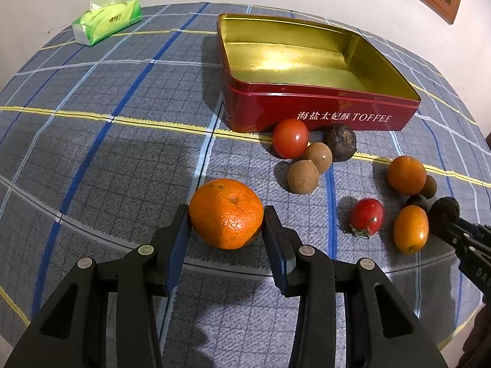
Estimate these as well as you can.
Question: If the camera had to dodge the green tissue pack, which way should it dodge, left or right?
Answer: Right

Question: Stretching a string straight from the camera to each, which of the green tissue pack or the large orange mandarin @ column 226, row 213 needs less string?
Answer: The large orange mandarin

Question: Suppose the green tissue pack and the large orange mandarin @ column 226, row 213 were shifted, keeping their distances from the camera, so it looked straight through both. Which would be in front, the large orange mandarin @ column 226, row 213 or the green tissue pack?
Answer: The large orange mandarin

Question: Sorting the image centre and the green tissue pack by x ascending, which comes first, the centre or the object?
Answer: The object

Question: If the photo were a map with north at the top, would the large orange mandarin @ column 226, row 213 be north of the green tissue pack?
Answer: No

